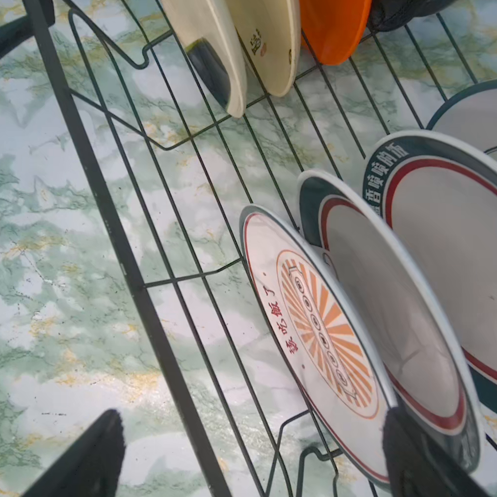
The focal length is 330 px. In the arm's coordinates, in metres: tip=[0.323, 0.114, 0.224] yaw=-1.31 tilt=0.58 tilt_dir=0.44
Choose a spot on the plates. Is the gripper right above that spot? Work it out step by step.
Plates: pixel (325, 328)
Going straight down, the gripper lands at: (270, 328)
Offset right in the image: about 0.033 m
Offset up in the image: about 0.015 m
Image right, in the arm's axes = (cos(yaw), sin(yaw)) = (cos(-1.31), sin(-1.31)) = (0.258, -0.966)
Image up, in the arm's axes = (-sin(yaw), cos(yaw)) = (0.966, 0.258)
Move = offset right * image right + offset up * image up = 0.033 * (0.258, -0.966) + 0.015 * (0.966, 0.258) = (0.023, -0.028) m
Target = tip + move = (0.323, 0.114) + (0.023, -0.028) = (0.346, 0.086) m
Distance to move = sqrt(0.023^2 + (-0.028)^2) = 0.036 m
Lined up (within 0.02 m)? 0.036 >= 0.02, so no
